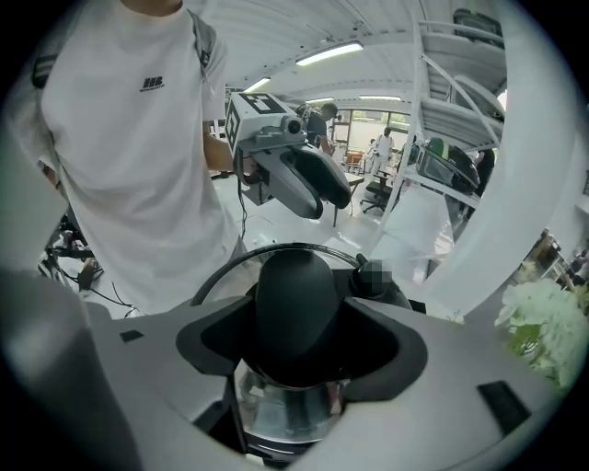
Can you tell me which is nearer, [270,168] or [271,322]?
[271,322]

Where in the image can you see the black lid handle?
[294,304]

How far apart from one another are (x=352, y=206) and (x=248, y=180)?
8.648ft

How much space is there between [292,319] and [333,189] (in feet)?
0.467

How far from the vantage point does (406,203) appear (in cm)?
127.5

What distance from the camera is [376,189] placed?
213.0cm

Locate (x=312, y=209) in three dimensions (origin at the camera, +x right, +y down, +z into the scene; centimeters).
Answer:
(1.4, -1.8, 11.9)

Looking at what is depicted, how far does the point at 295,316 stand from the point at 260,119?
196mm

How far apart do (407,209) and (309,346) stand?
1.594 m

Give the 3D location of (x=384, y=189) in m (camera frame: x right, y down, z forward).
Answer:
(1.477, -0.681, 2.072)

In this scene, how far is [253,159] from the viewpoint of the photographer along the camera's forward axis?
0.464ft

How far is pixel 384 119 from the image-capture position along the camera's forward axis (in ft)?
12.928

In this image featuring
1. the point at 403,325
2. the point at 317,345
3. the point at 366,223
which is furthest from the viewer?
the point at 366,223

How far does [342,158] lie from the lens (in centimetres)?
436.3

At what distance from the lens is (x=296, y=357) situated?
0.223 ft

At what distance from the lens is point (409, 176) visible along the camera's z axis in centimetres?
63.1

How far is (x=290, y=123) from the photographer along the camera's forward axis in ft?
0.493

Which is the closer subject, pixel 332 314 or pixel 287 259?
pixel 332 314
